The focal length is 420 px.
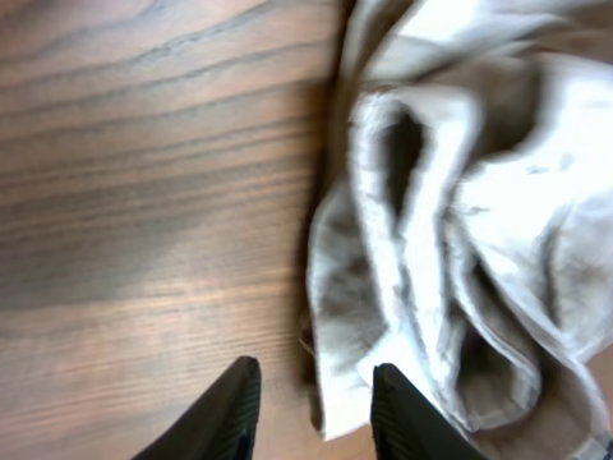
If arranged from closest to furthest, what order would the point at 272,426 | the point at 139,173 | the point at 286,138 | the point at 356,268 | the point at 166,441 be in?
1. the point at 166,441
2. the point at 139,173
3. the point at 286,138
4. the point at 356,268
5. the point at 272,426

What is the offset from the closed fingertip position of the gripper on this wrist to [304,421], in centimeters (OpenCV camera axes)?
(-0.3, 9.1, 17.5)

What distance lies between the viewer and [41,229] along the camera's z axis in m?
0.155

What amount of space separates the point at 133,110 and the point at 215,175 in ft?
0.131

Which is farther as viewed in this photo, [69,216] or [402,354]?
[402,354]

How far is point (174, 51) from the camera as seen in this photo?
0.493ft

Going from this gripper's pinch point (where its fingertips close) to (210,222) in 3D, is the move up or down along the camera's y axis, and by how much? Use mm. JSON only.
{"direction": "up", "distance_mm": 37}

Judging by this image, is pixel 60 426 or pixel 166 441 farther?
pixel 60 426

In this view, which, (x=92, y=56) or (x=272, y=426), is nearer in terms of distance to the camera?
(x=92, y=56)

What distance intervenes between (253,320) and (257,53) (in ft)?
0.421

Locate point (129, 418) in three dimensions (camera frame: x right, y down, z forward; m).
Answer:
(-0.088, 0.094, 0.208)

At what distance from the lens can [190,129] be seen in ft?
0.538

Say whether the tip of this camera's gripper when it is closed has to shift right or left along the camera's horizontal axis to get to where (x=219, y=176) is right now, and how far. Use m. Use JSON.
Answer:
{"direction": "left", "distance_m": 0.039}

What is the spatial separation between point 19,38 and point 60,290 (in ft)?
0.301

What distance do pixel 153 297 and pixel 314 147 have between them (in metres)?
0.099

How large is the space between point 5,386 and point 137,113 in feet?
0.412

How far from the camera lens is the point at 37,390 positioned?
18.0 cm

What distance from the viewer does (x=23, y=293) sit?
0.529 ft

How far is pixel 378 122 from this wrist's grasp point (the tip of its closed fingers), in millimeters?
99

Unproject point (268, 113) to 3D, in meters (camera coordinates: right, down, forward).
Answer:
(-0.016, -0.049, 0.175)

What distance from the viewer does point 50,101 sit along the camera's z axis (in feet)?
0.460

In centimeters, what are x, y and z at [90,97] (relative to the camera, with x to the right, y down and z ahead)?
(-7.5, -4.6, 14.5)

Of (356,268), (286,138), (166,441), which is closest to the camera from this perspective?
(166,441)

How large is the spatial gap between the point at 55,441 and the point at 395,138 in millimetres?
206

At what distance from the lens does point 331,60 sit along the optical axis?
0.583ft

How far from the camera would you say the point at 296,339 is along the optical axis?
23.7 cm

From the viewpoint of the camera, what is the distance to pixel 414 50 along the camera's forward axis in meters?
0.168
